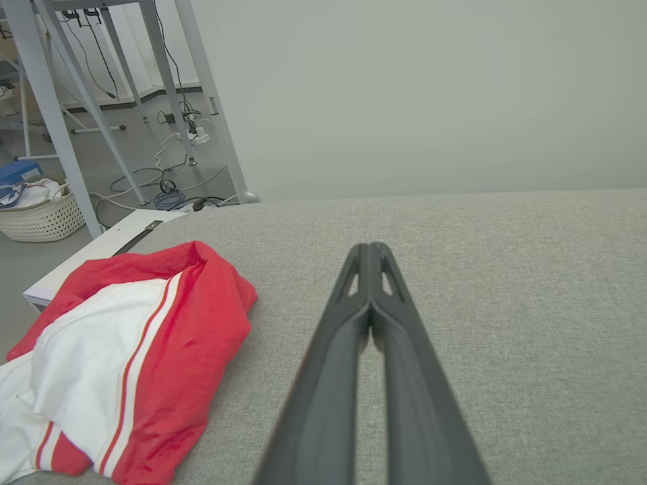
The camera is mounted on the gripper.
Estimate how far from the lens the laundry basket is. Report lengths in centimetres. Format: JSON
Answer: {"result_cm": 112.9}
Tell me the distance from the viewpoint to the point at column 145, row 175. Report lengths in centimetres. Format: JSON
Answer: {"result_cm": 159.5}
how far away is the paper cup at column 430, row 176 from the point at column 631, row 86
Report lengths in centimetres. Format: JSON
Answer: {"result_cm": null}
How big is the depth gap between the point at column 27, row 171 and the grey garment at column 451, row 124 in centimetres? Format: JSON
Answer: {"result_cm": null}
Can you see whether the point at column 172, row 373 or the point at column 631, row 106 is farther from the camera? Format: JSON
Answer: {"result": "point at column 631, row 106"}
